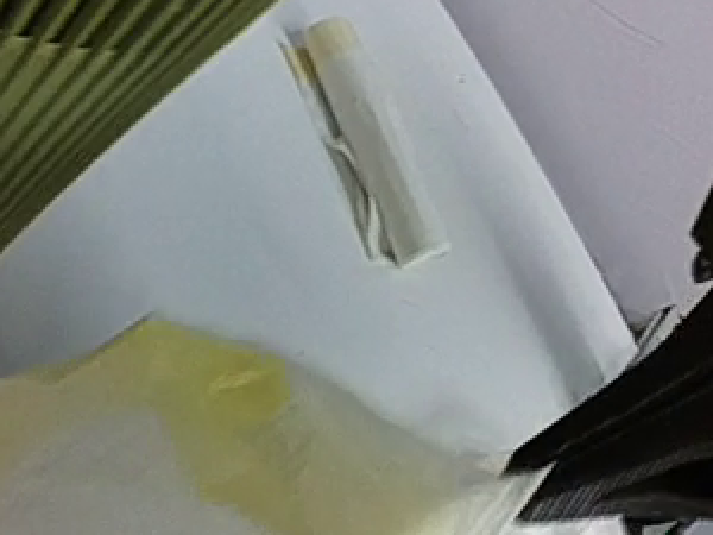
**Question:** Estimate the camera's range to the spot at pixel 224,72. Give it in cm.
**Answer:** 47 centimeters

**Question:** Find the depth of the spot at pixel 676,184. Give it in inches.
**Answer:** 27 inches

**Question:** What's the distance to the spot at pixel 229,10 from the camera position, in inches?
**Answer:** 6 inches

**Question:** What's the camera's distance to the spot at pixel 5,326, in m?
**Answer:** 0.31 meters

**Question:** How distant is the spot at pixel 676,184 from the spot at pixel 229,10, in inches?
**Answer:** 25 inches

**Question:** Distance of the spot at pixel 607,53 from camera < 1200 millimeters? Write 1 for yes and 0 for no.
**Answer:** 1

